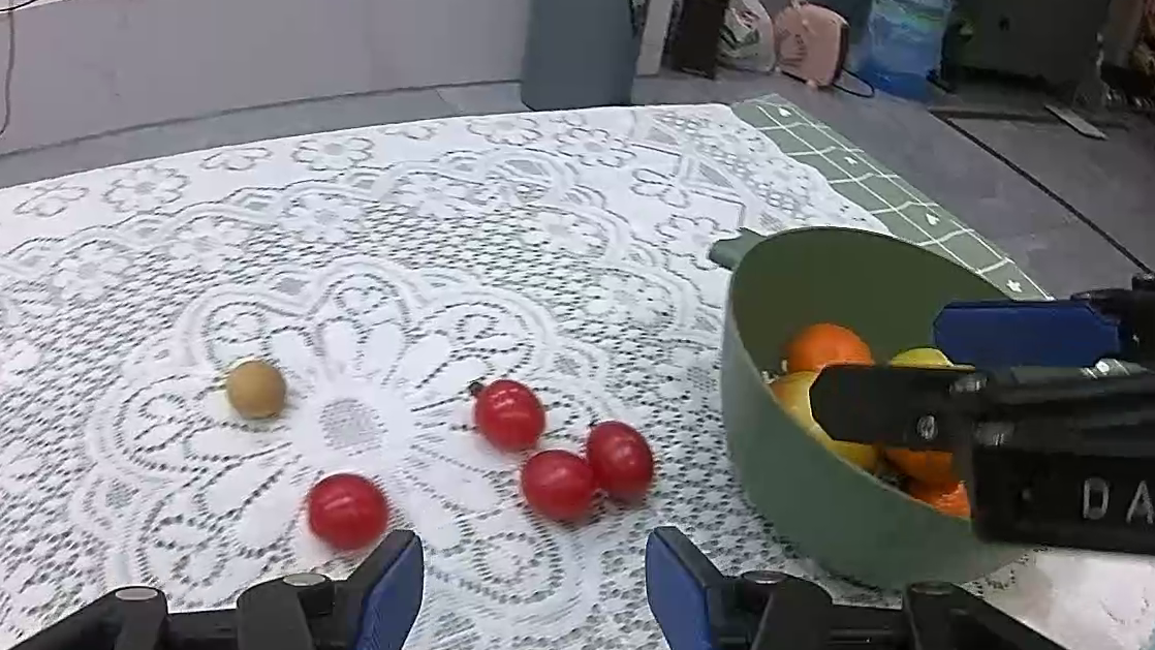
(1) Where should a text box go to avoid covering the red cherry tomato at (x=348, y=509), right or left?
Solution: right
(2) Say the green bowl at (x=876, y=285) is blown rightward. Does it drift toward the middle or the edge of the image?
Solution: the edge
